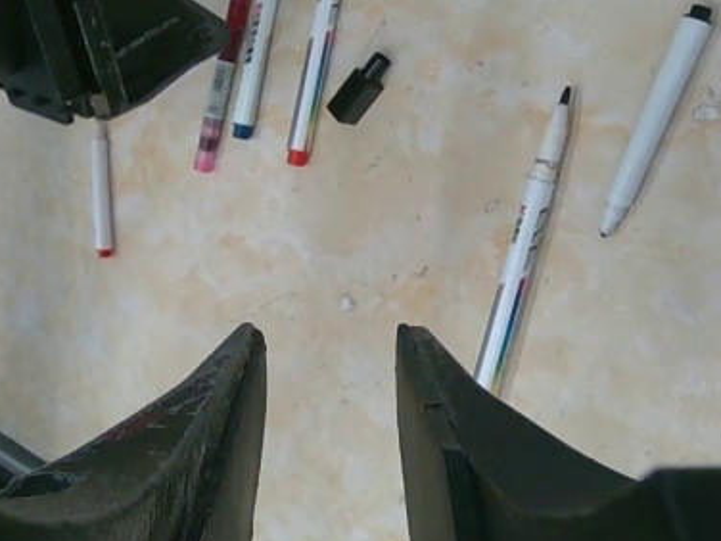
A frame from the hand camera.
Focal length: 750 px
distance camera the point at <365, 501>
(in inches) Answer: About 13.8 inches
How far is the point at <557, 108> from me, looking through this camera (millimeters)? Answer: About 279 millimeters
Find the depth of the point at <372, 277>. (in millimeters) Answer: About 339 millimeters
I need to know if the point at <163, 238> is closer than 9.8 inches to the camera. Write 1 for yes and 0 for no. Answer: 0
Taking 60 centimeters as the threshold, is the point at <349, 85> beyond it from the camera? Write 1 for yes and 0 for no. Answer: 0
